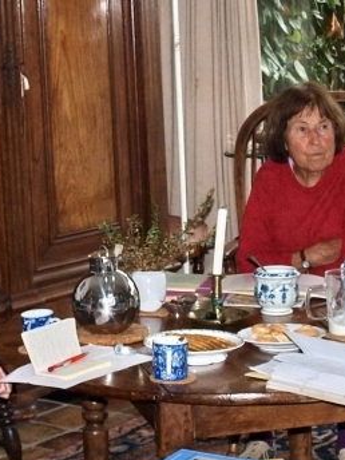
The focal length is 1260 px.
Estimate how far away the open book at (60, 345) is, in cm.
266.0
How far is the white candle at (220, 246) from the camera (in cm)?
289.8
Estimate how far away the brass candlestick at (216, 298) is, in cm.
310.5
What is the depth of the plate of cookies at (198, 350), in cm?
278.5
